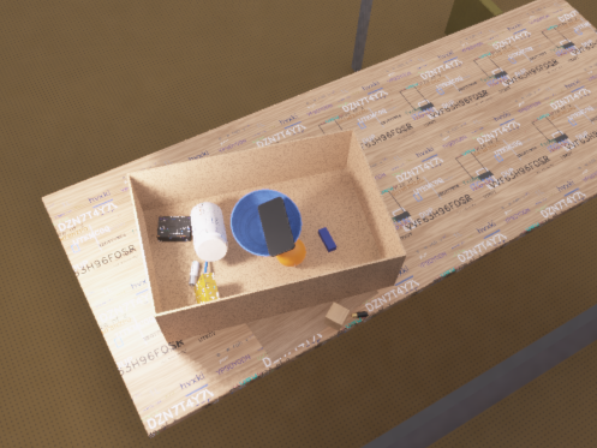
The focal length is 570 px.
Input: Which is nearer to us in this shot, the block at (336, 316) or the point at (268, 186)?
Output: The block at (336, 316)
Input: Which one is less deep in the scene, the point at (347, 346) or the jar at (209, 232)?
Output: The jar at (209, 232)
Input: Which of these is closer to the viewer: the point at (52, 144) or the box at (174, 228)?
Output: The box at (174, 228)
